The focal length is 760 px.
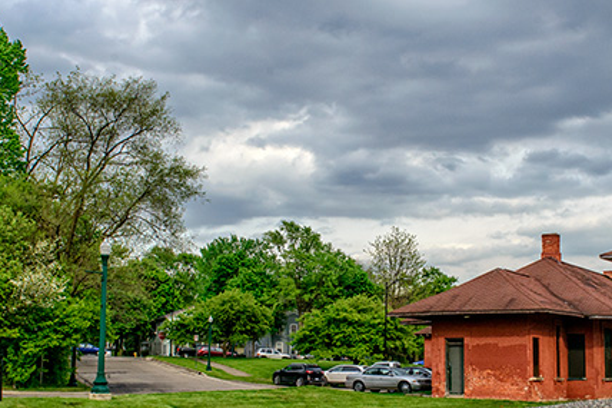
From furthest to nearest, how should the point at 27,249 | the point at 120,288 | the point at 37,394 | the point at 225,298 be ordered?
the point at 225,298 > the point at 120,288 > the point at 27,249 > the point at 37,394

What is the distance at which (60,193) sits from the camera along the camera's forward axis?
122 feet

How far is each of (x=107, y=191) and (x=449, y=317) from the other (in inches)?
692

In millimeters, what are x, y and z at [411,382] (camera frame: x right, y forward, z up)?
(5304, 38009, -9018)

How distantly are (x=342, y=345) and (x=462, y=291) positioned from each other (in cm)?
2272

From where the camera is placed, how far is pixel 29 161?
3948 centimetres

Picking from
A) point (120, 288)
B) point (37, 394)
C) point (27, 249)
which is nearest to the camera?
point (37, 394)

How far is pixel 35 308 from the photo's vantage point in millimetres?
29726

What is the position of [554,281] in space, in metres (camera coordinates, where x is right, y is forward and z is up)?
(12.54, 38.18, -3.91)

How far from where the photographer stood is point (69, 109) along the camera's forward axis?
1458 inches

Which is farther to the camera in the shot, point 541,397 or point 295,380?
point 295,380

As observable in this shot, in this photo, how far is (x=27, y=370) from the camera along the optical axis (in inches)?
1162

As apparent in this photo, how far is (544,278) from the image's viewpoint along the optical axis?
1533 inches

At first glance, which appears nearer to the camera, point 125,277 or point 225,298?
point 125,277

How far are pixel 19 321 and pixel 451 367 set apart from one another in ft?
59.3

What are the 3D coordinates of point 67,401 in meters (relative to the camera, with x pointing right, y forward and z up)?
(-6.69, 21.40, -5.56)

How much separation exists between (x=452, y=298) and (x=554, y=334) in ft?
15.1

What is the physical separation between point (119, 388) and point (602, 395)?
22303 mm

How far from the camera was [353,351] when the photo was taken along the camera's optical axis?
55.5m

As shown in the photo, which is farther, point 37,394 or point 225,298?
point 225,298

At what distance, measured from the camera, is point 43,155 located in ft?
128

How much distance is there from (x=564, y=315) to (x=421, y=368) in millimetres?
11114

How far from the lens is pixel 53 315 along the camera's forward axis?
1196 inches
